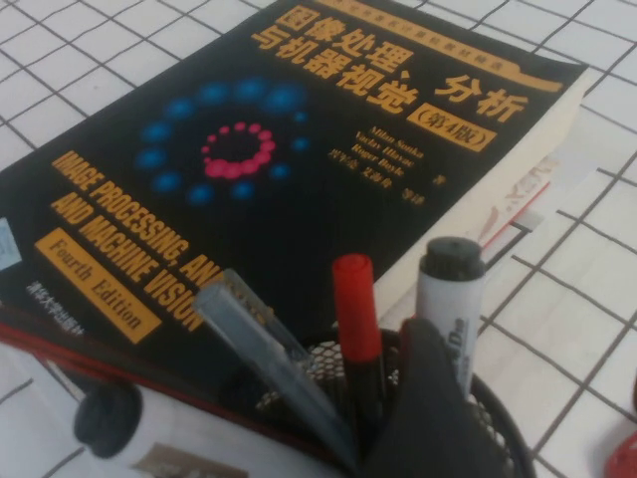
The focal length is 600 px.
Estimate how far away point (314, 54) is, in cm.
33.0
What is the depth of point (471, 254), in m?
0.139
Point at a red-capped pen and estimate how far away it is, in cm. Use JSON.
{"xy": [355, 309], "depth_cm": 13.7}
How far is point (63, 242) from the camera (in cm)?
26.4
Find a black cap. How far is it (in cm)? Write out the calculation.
Position in the image: (453, 260)
Edges: (422, 259), (481, 259)
Size in the image = 481 − 422 = 59 px
Physical size ≈ 1.3 cm
Distance from the camera = focal length × physical size / size in the image = 600 × 1.3 / 59 = 13.2 cm
